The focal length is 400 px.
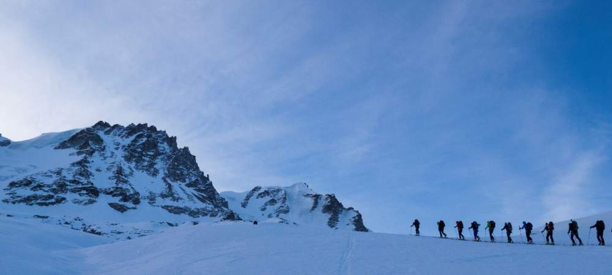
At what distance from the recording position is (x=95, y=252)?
75.8ft

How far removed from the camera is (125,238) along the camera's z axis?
2940 inches

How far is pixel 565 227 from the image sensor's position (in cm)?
3158

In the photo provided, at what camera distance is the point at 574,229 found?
68.9ft

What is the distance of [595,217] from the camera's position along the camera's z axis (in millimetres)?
31766

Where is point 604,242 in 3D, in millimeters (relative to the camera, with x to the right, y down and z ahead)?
(15858, 5611, 21109)

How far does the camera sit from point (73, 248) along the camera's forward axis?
2516cm

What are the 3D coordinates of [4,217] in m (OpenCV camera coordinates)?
(-22.67, 6.05, 29.88)

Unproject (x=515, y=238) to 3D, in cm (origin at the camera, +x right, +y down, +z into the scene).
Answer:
(1533, 736, 2905)

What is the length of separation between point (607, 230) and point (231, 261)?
2594cm

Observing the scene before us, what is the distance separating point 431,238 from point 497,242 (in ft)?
12.4

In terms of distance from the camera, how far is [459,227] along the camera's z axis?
25.9m

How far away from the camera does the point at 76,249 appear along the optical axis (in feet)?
82.6

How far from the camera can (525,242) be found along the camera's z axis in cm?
2261
